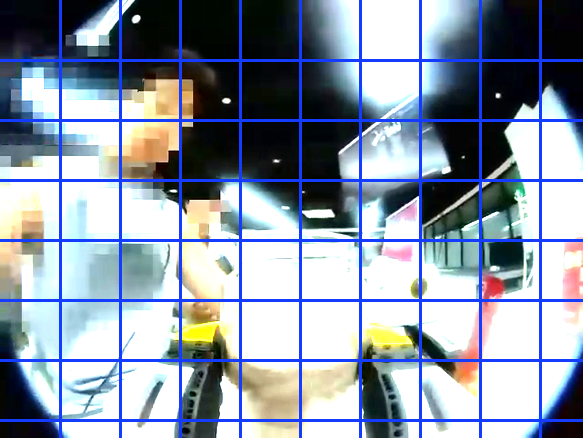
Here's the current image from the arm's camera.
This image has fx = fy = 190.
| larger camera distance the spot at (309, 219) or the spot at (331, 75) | the spot at (309, 219) |
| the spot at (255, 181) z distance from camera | 358 centimeters |
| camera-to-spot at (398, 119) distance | 56 centimeters |
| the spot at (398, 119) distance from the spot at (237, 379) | 83 centimeters |
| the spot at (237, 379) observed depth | 8 centimeters |
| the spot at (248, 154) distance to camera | 279 centimeters |
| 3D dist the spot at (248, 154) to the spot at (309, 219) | 286 centimeters |
